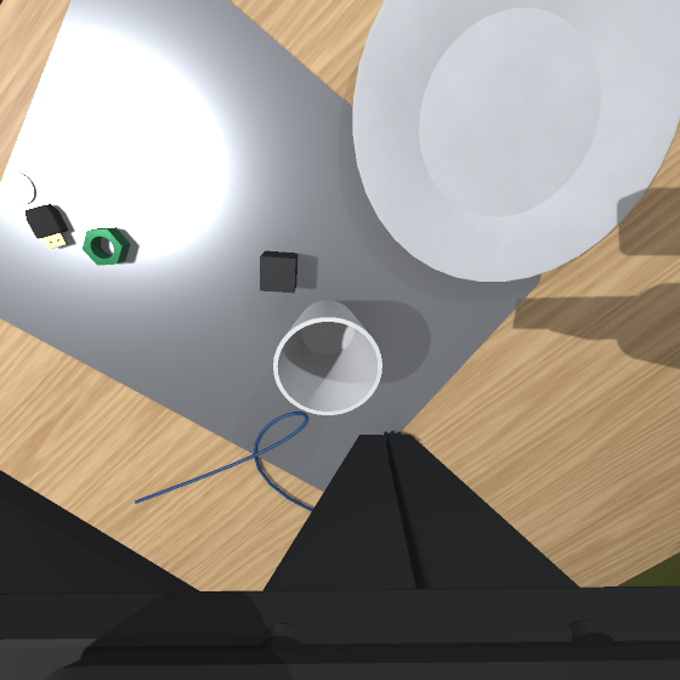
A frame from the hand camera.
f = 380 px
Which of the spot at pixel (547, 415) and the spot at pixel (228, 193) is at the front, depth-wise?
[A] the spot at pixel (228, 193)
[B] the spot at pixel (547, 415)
A
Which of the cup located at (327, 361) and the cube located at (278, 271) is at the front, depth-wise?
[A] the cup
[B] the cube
B
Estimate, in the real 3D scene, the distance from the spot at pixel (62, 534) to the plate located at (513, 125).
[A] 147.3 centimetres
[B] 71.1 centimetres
B
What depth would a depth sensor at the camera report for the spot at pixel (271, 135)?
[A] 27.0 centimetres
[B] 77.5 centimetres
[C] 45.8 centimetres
A
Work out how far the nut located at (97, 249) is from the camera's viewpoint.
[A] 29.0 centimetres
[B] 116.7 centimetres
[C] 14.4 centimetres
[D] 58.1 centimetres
A
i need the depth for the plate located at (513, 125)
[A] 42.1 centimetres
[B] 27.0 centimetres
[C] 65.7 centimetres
B
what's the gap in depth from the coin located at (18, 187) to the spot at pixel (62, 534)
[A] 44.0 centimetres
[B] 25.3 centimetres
B
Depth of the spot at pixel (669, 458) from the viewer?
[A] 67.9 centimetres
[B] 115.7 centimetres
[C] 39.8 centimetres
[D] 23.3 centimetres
C
